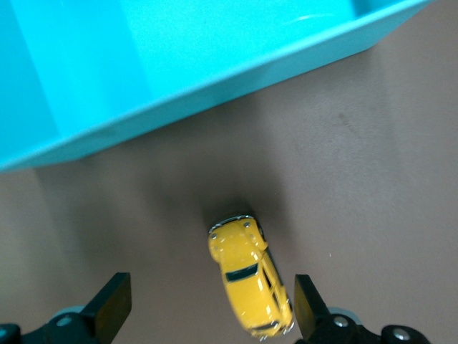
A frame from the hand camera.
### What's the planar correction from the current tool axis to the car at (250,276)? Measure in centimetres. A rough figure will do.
right by 2, down by 2

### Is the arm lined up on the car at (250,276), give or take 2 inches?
yes

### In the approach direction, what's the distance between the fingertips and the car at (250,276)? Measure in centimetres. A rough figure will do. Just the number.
5

